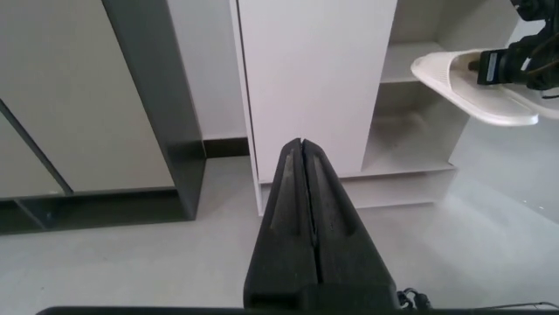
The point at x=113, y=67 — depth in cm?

35.7cm

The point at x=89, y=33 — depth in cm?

32.8cm

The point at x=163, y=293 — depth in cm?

48.5cm

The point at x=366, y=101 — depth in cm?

41.8cm

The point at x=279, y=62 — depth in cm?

36.7cm

